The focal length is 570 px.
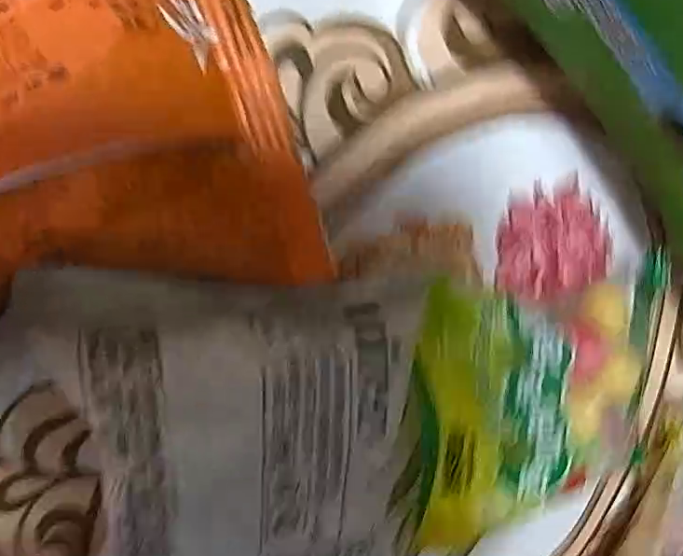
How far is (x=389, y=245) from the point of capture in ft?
0.357

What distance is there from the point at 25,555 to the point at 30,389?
3.2 cm

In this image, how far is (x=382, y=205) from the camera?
0.353ft

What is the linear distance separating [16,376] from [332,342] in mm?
55

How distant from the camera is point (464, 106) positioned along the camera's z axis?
0.369ft

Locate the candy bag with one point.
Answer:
[290, 450]

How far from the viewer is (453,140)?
0.112 metres

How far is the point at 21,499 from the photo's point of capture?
3.33 inches

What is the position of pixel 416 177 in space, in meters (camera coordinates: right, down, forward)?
(0.015, -0.020, 0.110)

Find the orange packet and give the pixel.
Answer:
(20,151)

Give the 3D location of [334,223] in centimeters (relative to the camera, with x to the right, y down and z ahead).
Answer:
(-0.1, -1.0, 10.4)

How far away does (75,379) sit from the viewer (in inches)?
3.30

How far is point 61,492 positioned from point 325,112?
83 mm

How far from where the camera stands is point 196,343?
90 mm

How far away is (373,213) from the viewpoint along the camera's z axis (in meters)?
0.107
